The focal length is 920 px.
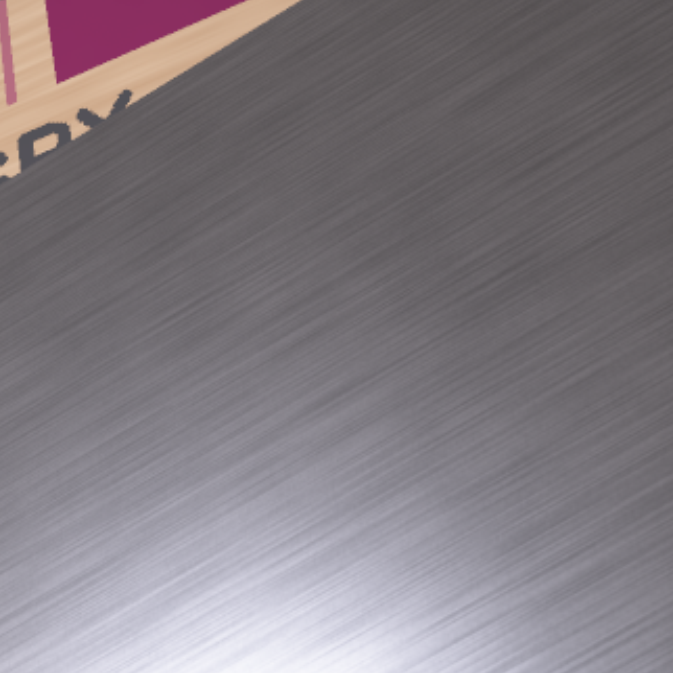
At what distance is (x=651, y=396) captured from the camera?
160mm

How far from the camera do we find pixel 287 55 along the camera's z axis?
225 mm

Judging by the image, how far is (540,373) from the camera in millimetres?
167

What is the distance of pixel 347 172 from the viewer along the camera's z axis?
0.203 meters

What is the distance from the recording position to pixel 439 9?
219 mm

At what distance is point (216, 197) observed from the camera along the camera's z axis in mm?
209

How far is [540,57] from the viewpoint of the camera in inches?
8.02

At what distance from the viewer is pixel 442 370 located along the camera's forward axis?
0.173 meters

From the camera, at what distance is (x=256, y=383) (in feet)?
0.598
